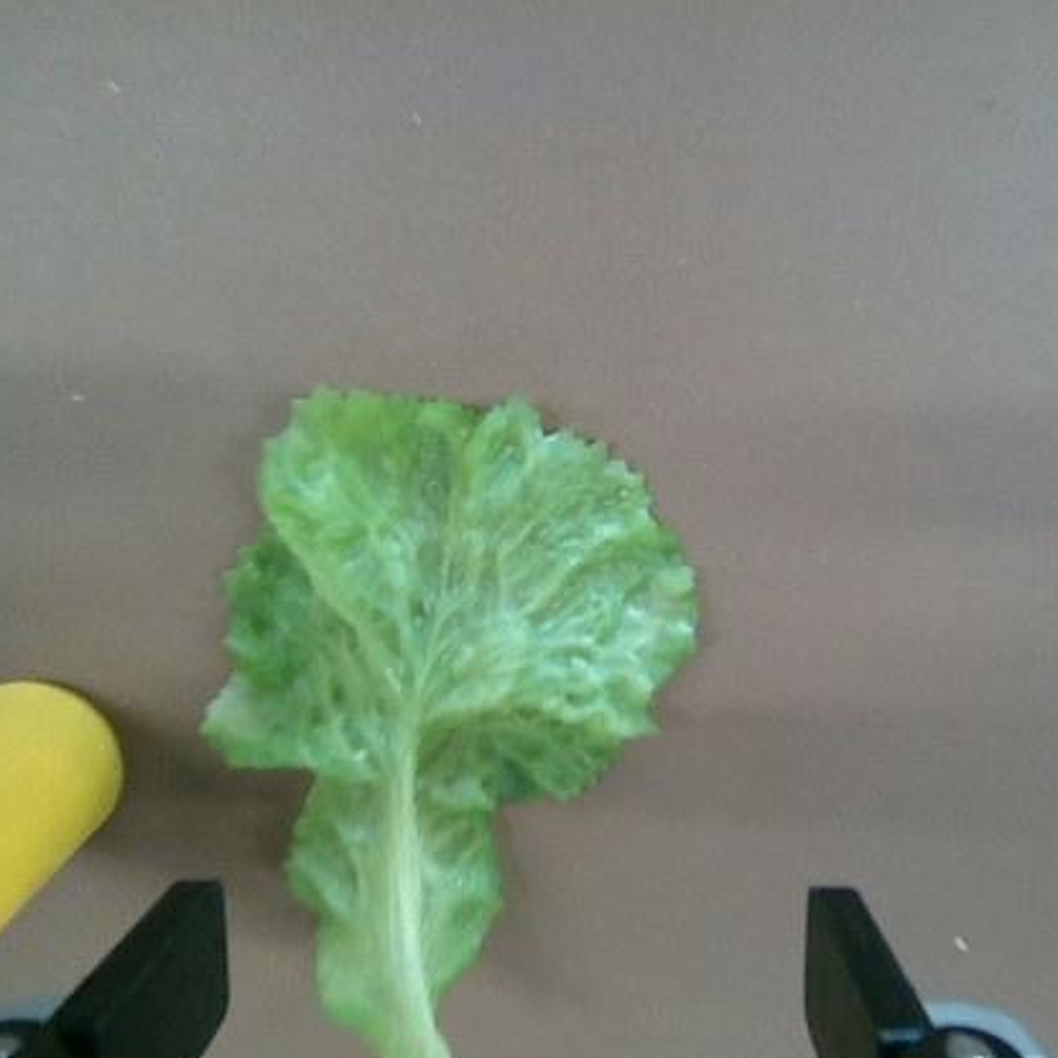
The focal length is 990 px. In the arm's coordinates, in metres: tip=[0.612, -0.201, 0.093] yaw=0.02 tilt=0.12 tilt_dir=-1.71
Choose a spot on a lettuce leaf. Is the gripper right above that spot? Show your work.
Lettuce leaf: at (462, 597)
Going straight down, the gripper lands at: (548, 718)
Offset right in the picture ≈ -0.020 m
Offset up in the picture ≈ 0.030 m
Picture right, in the arm's axes = (cos(yaw), sin(yaw)) = (cos(0.02), sin(0.02)) = (1.000, 0.020)
Picture up, in the arm's axes = (-sin(yaw), cos(yaw)) = (-0.020, 1.000)
Move = offset right × picture right + offset up × picture up = -0.020 × (1.000, 0.020) + 0.030 × (-0.020, 1.000) = (-0.021, 0.030) m
Goal = tip + move = (0.612, -0.201) + (-0.021, 0.030) = (0.591, -0.171) m
Distance to move = √((-0.021)² + 0.030²) = 0.037 m
Lined up (within 0.02 m)? 0.037 ≥ 0.02, so no
